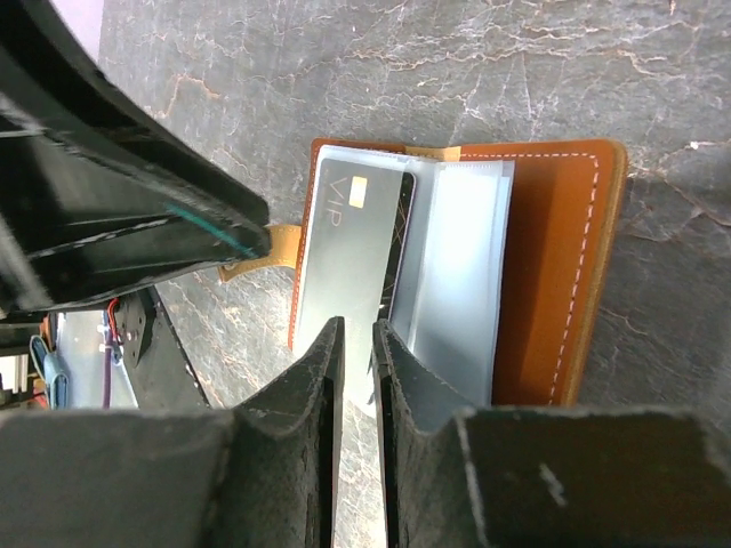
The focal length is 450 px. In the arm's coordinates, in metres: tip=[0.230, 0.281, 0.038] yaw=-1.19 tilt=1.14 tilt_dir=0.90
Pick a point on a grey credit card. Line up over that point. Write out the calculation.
Grey credit card: at (361, 202)
Spot straight below the gripper: (412, 323)
Offset right in the picture ≈ -0.006 m
Offset up in the picture ≈ 0.043 m
Picture right, in the arm's axes = (cos(yaw), sin(yaw)) = (cos(-1.19), sin(-1.19)) = (0.372, -0.928)
Picture up, in the arm's axes = (-sin(yaw), cos(yaw)) = (0.928, 0.372)
Move = offset right × picture right + offset up × picture up = -0.006 × (0.372, -0.928) + 0.043 × (0.928, 0.372) = (0.038, 0.022) m
Target = tip + move = (0.230, 0.281) + (0.038, 0.022) = (0.268, 0.303) m
Length of the move = √(0.038² + 0.022²) = 0.044 m
Lined up before moving (within 0.02 m)? 0.044 ≥ 0.02, so no
